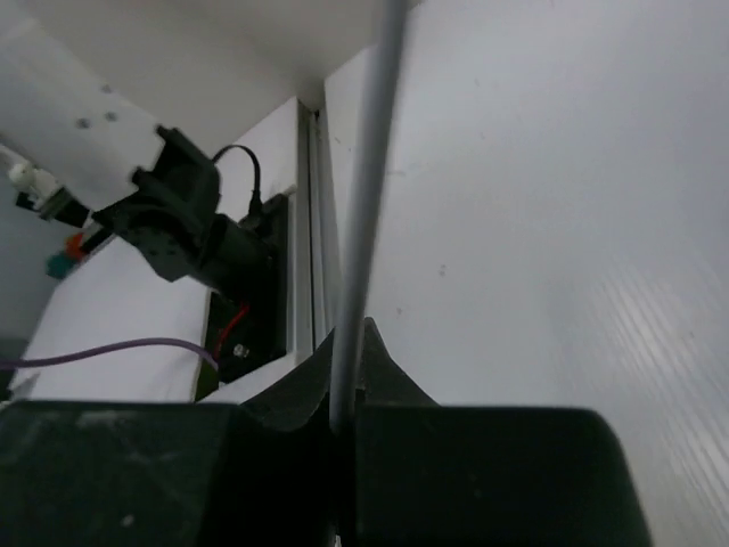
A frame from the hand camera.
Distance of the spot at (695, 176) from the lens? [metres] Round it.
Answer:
0.23 metres
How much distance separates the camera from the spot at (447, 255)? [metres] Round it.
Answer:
0.30 metres
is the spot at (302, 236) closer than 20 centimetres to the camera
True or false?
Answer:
False
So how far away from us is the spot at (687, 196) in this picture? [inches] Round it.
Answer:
9 inches
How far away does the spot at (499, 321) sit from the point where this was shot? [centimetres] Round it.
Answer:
25 centimetres
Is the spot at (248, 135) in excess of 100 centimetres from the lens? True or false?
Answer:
False
